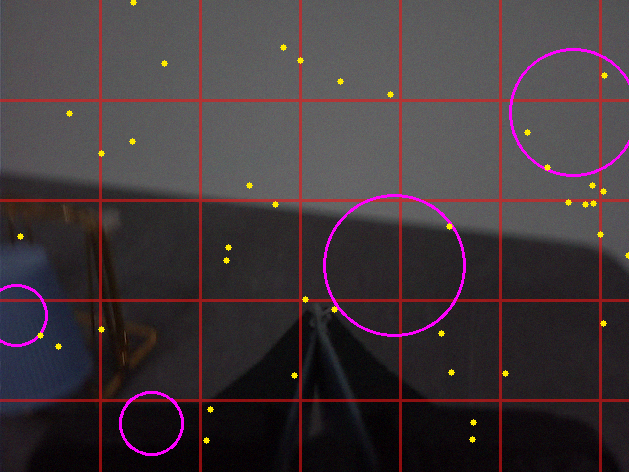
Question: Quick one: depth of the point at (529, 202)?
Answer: 0.772 meters

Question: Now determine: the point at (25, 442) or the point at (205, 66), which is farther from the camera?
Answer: the point at (205, 66)

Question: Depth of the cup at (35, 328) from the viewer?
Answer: 0.319 meters

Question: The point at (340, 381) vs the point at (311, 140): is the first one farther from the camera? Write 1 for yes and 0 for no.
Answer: 0

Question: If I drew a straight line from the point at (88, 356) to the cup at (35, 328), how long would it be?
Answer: 0.064 meters

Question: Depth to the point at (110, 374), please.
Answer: 0.421 meters

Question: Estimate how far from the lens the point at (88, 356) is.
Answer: 0.372 meters

